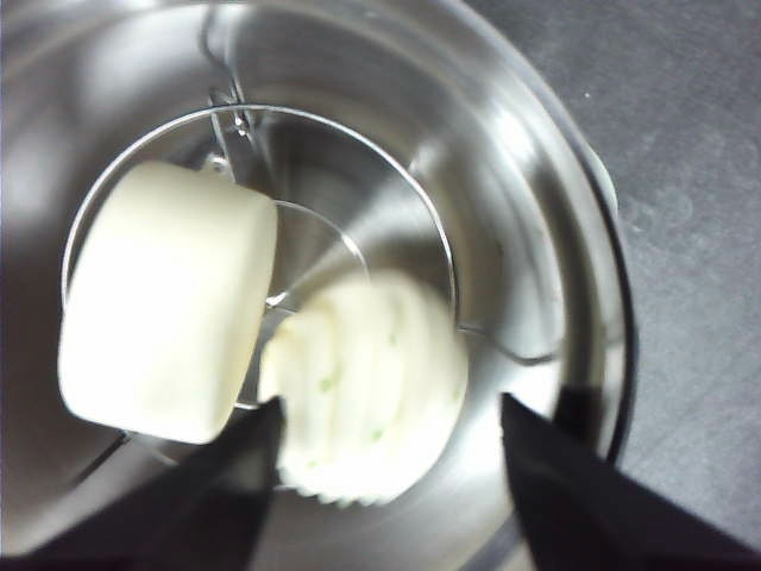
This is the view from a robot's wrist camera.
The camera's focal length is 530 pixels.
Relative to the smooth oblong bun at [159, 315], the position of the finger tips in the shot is lower.
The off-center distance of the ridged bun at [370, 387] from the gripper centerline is 0.5 centimeters to the left.
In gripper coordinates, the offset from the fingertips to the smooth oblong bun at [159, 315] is 4.9 centimeters to the left, 2.6 centimeters up and 0.2 centimeters back.
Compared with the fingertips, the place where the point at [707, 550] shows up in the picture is lower.
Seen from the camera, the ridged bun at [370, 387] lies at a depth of 12.2 centimeters.
